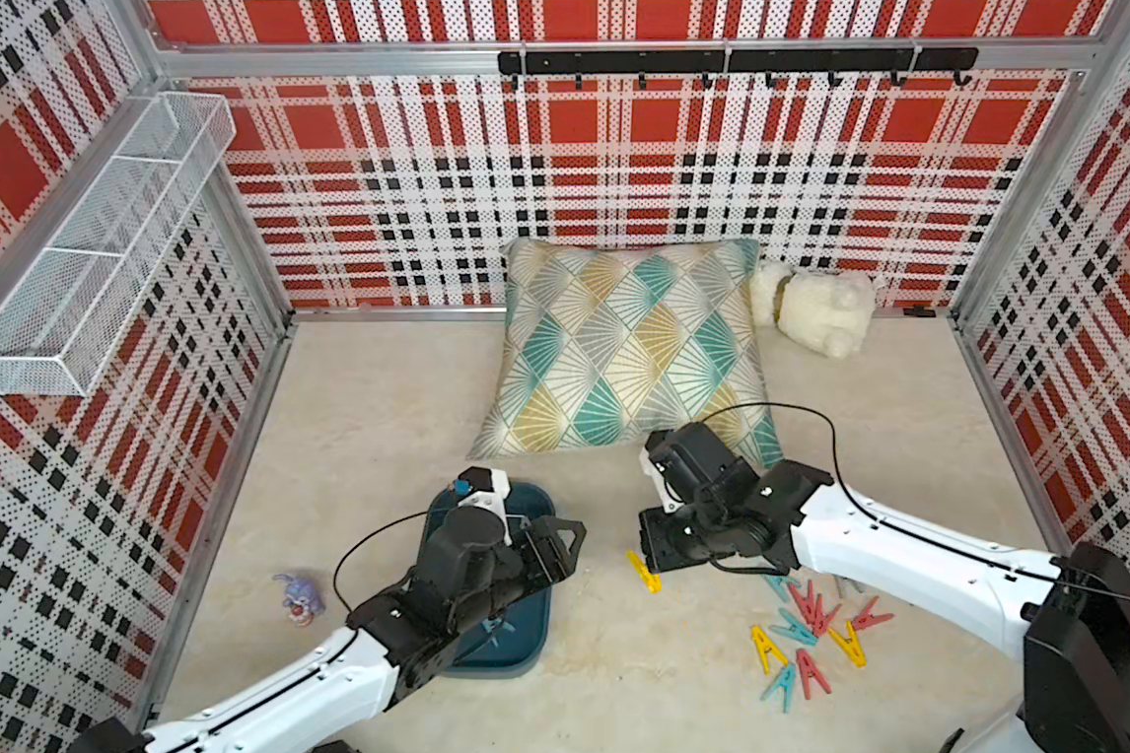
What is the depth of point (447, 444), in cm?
108.2
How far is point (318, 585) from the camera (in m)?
0.928
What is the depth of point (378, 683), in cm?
55.9
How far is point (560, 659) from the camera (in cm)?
86.0
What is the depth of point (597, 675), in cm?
84.4
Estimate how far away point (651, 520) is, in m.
0.747
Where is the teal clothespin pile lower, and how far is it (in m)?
(791, 628), 0.881 m
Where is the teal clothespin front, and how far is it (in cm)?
(785, 679), 83.2 cm
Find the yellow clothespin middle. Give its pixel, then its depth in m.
(766, 650), 0.858 m
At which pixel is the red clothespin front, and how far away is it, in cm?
(810, 672), 84.2 cm
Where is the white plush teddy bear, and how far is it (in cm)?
(813, 314), 113.0 cm
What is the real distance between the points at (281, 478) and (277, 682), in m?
0.571
